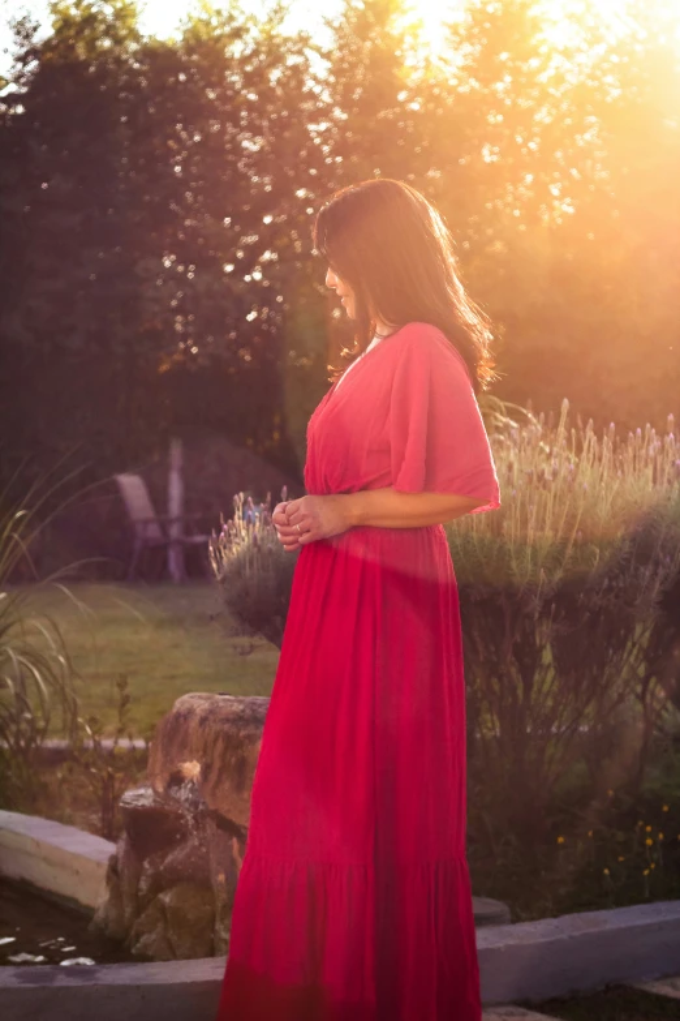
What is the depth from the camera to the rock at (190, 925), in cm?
472.7
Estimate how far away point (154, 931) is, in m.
4.738
